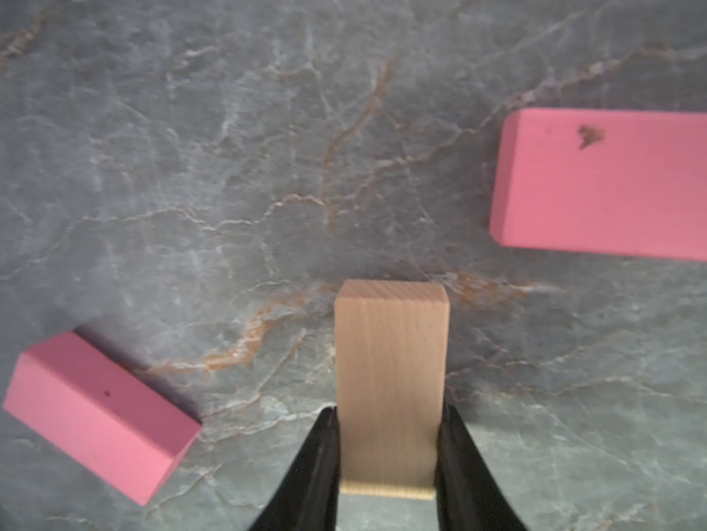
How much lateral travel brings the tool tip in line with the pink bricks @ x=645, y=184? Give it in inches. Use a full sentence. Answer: Lining my fingers up with the pink bricks @ x=645, y=184 takes a sideways move of 2.3 in right.
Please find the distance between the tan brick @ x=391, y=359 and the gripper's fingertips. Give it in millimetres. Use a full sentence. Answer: The gap between the jaw tips and the tan brick @ x=391, y=359 is about 32 mm.
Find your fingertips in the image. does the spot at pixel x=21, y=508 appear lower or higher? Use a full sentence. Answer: The spot at pixel x=21, y=508 is lower in the image.
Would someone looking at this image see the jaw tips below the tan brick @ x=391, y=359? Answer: Yes.
